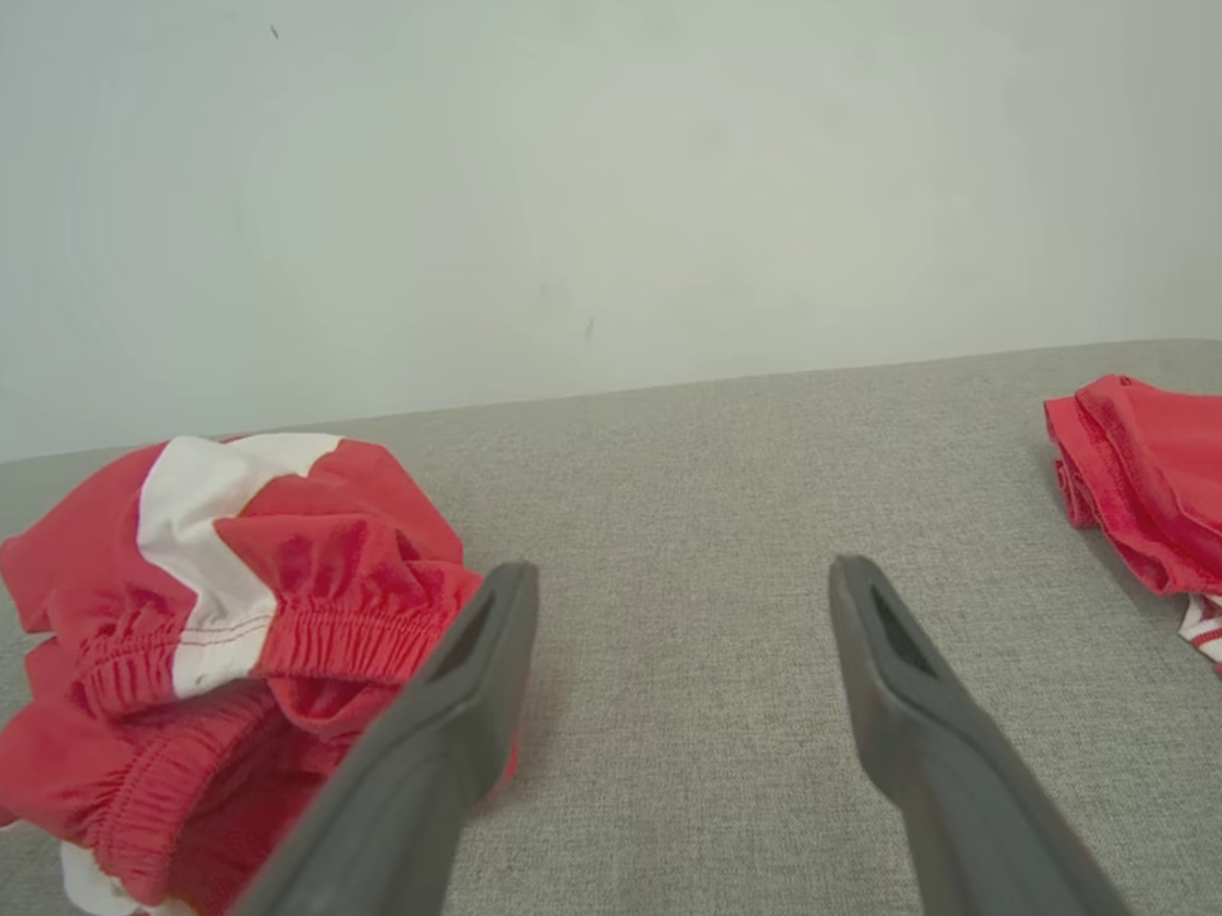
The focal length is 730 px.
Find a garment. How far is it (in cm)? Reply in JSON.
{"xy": [240, 578], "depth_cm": 19.4}
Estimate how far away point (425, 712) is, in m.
0.080
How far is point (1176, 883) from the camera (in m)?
0.181
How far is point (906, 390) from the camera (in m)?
0.432
